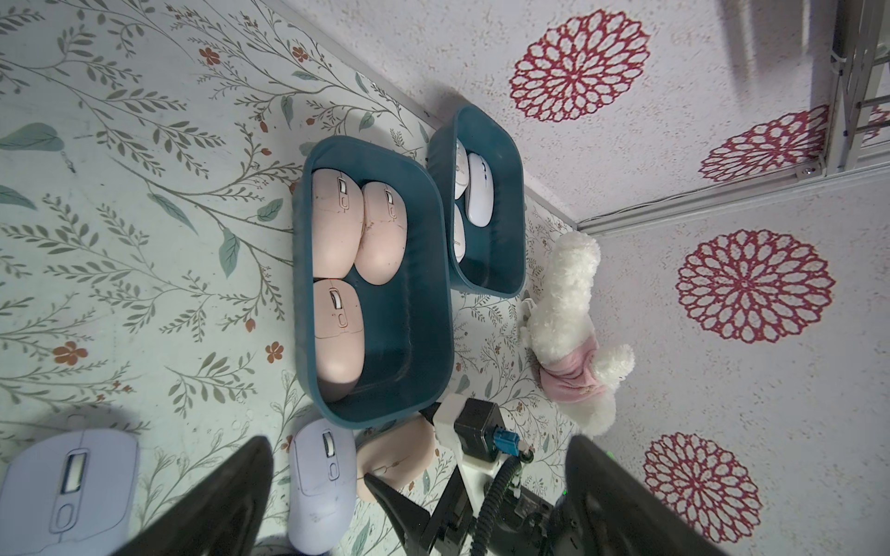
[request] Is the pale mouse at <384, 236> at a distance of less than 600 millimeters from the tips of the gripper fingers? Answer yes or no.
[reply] yes
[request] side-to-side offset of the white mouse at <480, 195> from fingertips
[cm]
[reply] right by 9.0 centimeters
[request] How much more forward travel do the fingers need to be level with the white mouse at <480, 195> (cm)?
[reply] around 43.0 centimeters
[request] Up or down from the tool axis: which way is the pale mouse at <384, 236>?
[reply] down
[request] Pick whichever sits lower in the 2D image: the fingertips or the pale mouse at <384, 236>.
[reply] the fingertips
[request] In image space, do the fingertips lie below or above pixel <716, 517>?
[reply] above
